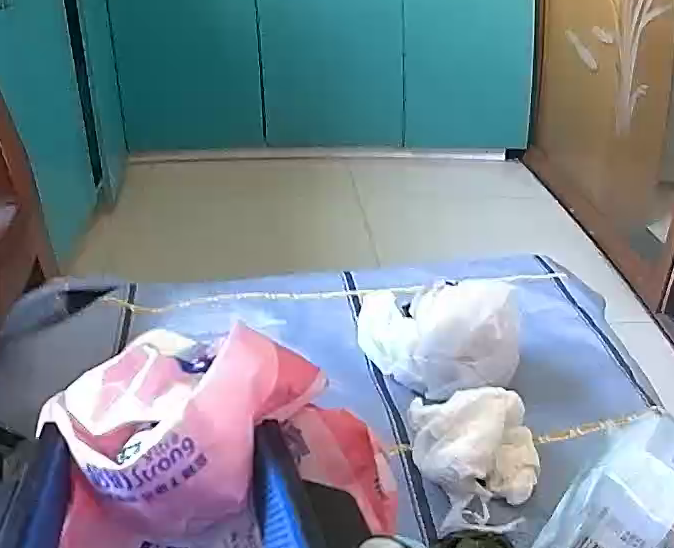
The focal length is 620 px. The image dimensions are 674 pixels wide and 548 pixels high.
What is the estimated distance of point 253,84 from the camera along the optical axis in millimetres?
1718

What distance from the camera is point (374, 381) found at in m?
0.36

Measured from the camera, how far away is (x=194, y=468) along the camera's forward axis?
103 mm

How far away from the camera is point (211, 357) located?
11.9 centimetres

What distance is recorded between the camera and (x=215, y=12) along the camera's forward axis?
1600 millimetres

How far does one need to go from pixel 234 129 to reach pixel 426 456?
1622 mm

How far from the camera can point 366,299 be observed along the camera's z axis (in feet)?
1.33

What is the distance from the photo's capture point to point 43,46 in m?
1.07

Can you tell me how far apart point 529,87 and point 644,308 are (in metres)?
0.85

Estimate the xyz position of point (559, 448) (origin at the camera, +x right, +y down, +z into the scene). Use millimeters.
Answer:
(129, 93, 318)

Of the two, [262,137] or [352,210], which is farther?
[262,137]

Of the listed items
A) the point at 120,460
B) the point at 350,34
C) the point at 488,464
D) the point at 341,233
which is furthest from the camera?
the point at 350,34

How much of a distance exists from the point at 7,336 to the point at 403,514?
10.44 inches

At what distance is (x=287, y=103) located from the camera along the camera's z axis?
1.76 meters

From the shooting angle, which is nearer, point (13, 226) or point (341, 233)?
point (13, 226)

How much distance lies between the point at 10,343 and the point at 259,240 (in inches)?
42.75

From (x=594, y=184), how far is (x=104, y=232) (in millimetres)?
1276

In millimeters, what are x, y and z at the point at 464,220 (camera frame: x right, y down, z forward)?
(335, -136, 1571)

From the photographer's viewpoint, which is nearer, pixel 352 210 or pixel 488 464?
pixel 488 464

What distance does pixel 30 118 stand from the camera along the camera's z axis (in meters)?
1.02

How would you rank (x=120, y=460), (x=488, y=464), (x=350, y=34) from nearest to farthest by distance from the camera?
(x=120, y=460)
(x=488, y=464)
(x=350, y=34)

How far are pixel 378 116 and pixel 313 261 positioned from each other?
0.66 meters

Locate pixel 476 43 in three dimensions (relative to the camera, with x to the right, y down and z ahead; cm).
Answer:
(45.0, -67.3, 173.0)
